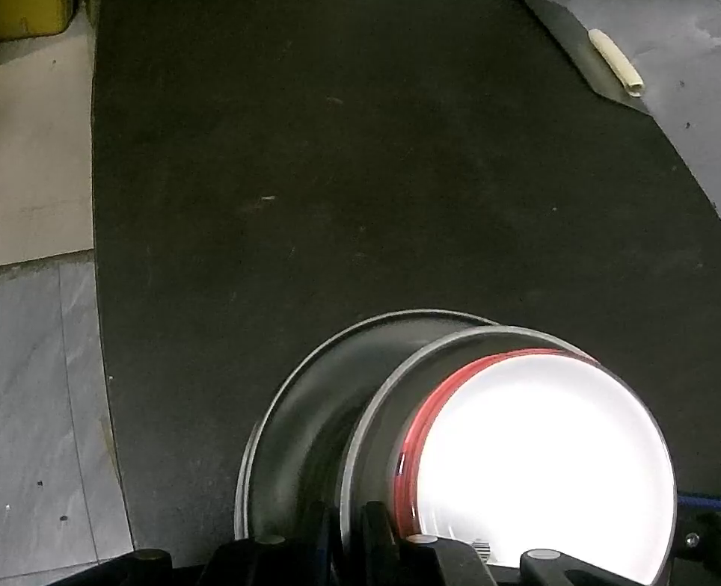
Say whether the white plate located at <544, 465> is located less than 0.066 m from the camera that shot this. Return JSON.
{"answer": false}
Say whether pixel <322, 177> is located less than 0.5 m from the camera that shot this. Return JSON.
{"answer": true}
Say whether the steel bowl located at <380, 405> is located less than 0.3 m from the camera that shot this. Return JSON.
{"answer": true}
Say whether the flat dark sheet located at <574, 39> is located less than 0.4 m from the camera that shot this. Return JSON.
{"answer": false}
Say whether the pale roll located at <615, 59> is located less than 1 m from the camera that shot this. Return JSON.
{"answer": true}
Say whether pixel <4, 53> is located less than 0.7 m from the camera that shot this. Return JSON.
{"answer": false}
